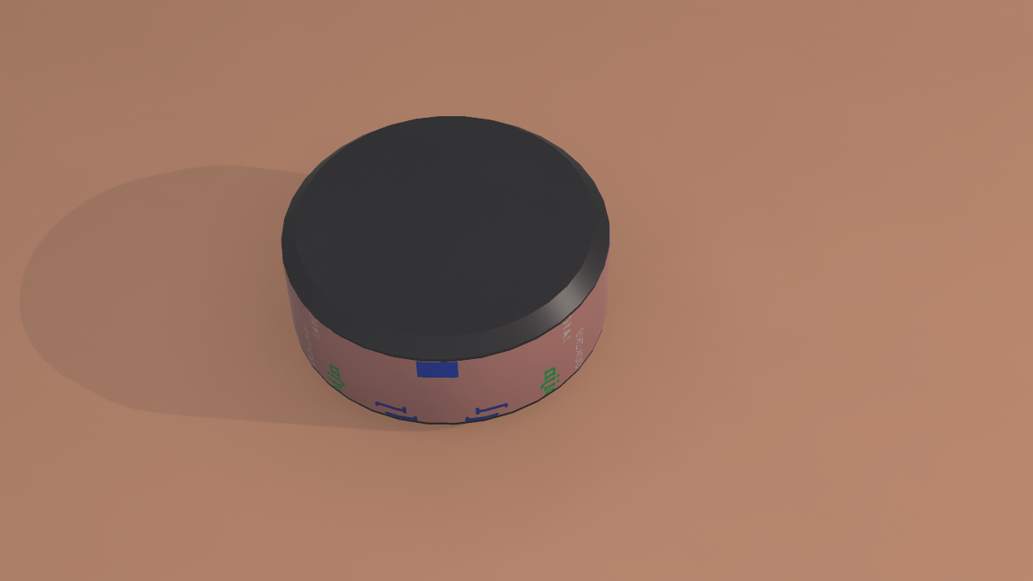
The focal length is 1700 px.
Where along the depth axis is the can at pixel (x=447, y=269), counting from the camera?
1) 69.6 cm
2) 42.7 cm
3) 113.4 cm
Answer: 2
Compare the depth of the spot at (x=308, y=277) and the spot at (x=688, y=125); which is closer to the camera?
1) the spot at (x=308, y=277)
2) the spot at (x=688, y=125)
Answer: 1
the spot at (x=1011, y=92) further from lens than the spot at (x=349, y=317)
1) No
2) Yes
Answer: 2
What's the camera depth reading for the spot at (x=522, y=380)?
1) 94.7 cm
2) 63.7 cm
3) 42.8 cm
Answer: 3
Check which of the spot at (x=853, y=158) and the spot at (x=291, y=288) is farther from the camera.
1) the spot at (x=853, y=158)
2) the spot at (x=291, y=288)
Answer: 1
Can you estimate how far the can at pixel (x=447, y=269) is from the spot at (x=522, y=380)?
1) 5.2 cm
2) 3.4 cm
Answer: 2
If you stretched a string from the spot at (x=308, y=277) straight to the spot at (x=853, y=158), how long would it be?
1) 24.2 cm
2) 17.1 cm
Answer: 2
